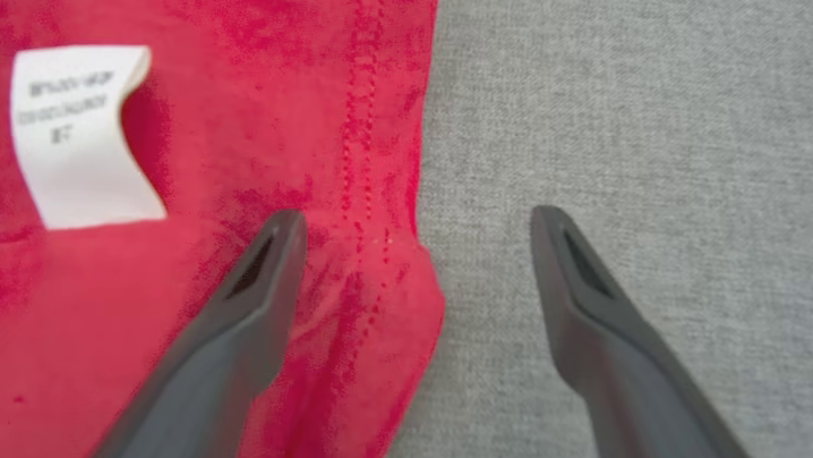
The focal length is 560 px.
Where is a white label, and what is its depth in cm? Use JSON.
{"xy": [74, 81], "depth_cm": 8.9}
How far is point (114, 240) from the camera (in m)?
0.095
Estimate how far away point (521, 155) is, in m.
0.130
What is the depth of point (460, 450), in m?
0.103
